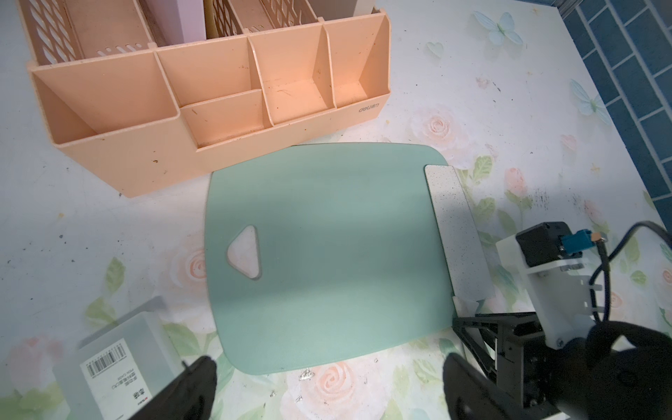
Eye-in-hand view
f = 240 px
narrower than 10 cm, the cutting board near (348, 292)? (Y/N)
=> N
